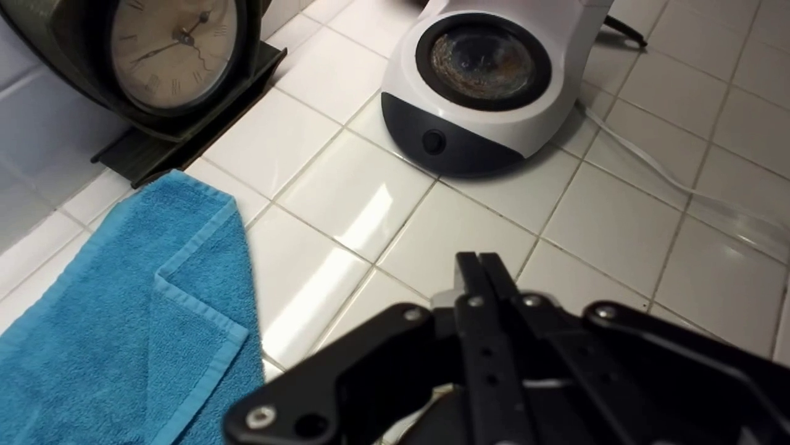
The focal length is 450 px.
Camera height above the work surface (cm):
37
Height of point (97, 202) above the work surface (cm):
0
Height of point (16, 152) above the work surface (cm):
7
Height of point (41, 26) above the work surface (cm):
17
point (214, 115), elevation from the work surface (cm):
3
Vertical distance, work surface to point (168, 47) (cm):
11
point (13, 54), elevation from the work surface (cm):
13
